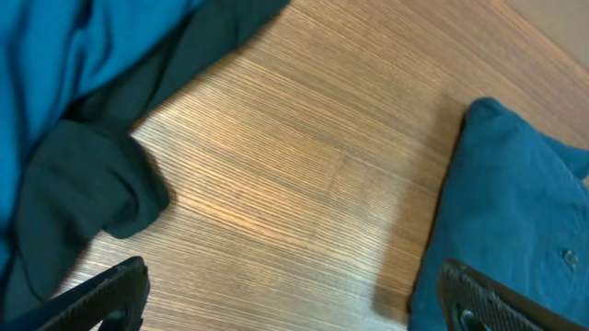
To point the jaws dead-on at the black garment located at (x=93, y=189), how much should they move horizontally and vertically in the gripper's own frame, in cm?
The sideways and vertical offset from the gripper's axis to the black garment located at (x=93, y=189) is 12.3 cm to the left and 2.1 cm down.

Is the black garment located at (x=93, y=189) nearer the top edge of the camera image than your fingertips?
Yes.

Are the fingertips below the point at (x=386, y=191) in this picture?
Yes.

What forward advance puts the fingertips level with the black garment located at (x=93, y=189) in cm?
Approximately 8.5 cm.

